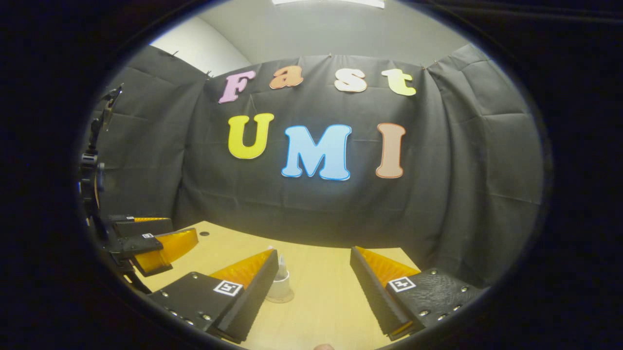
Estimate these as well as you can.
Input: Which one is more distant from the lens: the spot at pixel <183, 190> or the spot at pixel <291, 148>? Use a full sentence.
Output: As for the spot at pixel <183, 190> and the spot at pixel <291, 148>, the farther away is the spot at pixel <183, 190>.
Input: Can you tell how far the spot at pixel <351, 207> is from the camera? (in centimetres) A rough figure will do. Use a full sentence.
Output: Looking through the camera, the spot at pixel <351, 207> is about 74 cm away.
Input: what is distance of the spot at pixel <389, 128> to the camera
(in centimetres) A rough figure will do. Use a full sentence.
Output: In this image, the depth of the spot at pixel <389, 128> is roughly 70 cm.
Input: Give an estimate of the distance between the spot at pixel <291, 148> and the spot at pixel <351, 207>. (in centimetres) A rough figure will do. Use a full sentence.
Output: From the spot at pixel <291, 148> to the spot at pixel <351, 207> it is 47 cm.
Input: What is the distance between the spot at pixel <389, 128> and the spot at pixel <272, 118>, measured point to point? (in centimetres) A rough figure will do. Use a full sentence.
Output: Measured point to point, the spot at pixel <389, 128> and the spot at pixel <272, 118> are 65 cm apart.
